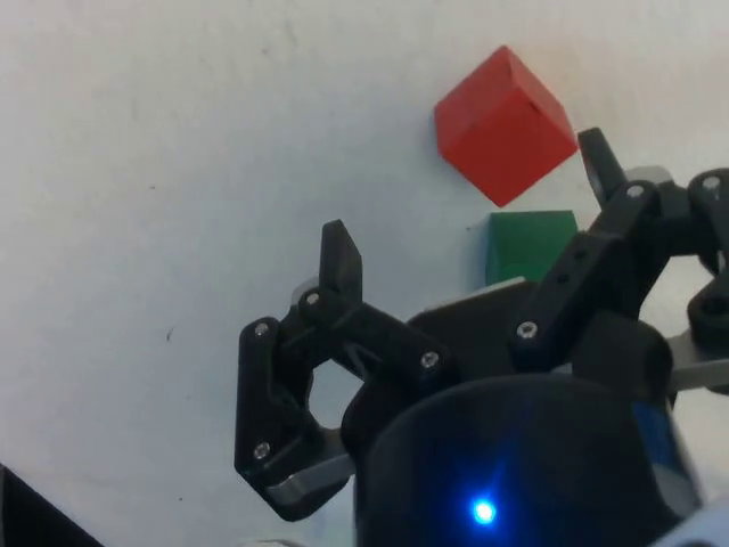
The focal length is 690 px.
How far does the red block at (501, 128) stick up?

5.0 cm

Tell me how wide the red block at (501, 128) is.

6.0 cm

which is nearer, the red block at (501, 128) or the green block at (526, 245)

the red block

